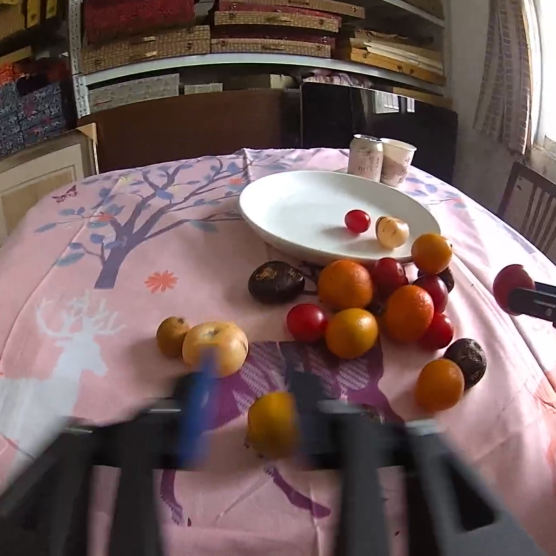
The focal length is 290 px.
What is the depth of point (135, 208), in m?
0.40
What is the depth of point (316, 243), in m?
0.30
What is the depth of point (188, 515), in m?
0.12
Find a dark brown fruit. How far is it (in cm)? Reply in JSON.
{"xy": [464, 353], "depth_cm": 16.5}
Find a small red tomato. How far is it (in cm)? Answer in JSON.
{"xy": [307, 321], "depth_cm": 20.0}
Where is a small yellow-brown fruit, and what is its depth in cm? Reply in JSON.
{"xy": [172, 332], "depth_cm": 19.5}
